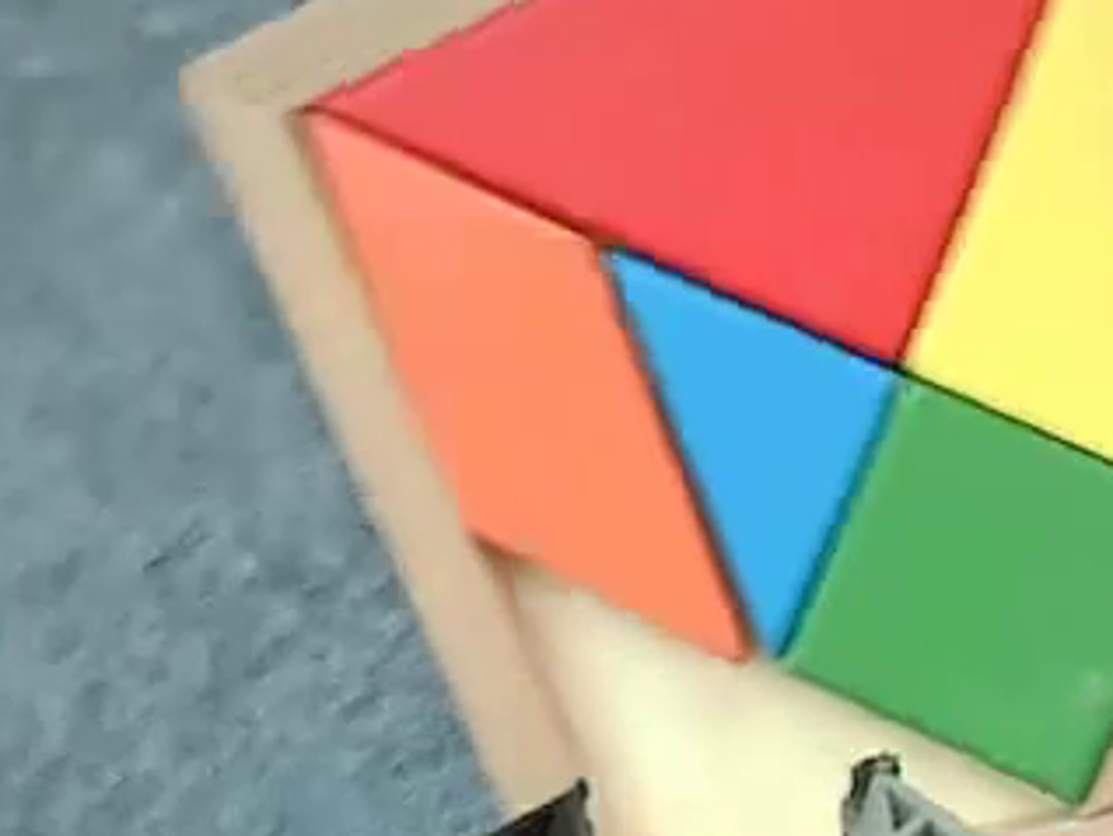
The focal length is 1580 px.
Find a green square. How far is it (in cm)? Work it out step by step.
Pixel: (1006, 585)
Opposite edges: (928, 734), (1061, 445)
Size in the image = √((1061 − 928)² + (734 − 445)²) = 318 px
True size ≈ 3.4 cm
Depth = focal length × true size / size in the image = 1580 × 3.4 / 318 = 16.9 cm
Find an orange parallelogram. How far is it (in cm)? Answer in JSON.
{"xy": [512, 383], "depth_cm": 17.3}
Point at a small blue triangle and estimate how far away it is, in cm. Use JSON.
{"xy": [754, 414], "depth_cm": 16.9}
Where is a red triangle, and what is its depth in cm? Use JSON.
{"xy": [771, 54], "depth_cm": 16.2}
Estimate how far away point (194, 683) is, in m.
0.20
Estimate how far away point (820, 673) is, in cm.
17.2
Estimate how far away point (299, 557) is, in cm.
19.2
